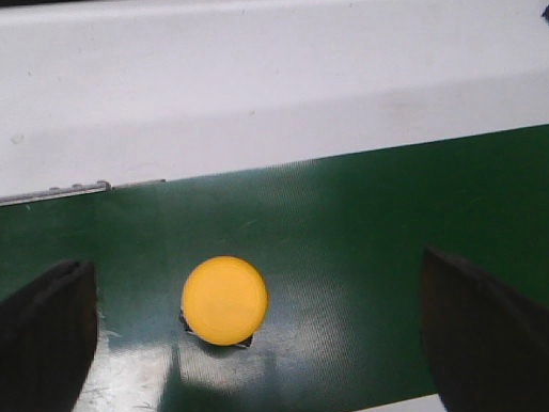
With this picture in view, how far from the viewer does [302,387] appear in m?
0.297

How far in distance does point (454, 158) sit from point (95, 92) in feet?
0.888

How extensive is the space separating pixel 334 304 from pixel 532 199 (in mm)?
147

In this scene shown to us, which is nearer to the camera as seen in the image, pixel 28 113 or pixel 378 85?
pixel 28 113

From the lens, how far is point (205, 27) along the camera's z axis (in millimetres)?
432

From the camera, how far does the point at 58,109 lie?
1.301ft

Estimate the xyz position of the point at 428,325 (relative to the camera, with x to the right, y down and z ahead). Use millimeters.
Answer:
(32, 24, 112)

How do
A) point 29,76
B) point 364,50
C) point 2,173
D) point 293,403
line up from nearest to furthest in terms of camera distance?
1. point 293,403
2. point 2,173
3. point 29,76
4. point 364,50

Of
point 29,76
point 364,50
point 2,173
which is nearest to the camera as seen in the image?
point 2,173

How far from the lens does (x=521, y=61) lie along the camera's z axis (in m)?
0.454

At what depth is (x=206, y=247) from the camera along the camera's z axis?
1.026 feet

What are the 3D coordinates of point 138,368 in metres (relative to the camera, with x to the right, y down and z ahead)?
(-0.074, 0.088, 0.290)

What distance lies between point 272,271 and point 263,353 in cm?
4.6

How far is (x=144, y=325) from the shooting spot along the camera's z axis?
11.70 inches

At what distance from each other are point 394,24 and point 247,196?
234 millimetres

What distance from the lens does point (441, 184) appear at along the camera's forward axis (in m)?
0.340

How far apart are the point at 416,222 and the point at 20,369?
28.2cm

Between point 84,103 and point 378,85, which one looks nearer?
point 84,103

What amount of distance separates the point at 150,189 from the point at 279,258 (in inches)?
3.50

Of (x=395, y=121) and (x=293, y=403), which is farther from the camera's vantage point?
(x=395, y=121)

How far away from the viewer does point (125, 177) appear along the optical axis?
387 mm

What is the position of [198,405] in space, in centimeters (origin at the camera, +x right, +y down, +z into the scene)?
(-4.1, 10.6, 28.8)

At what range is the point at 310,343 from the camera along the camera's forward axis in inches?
11.96
